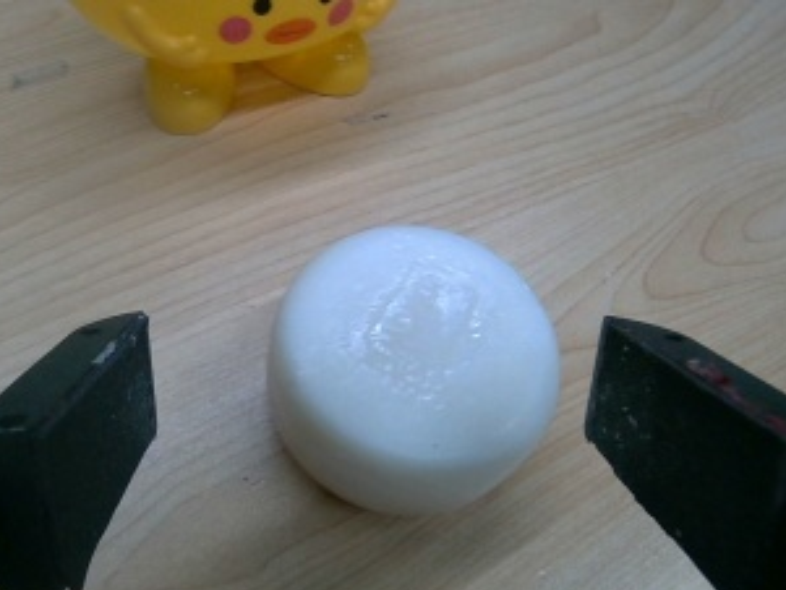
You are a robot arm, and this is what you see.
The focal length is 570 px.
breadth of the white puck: 0.063 m
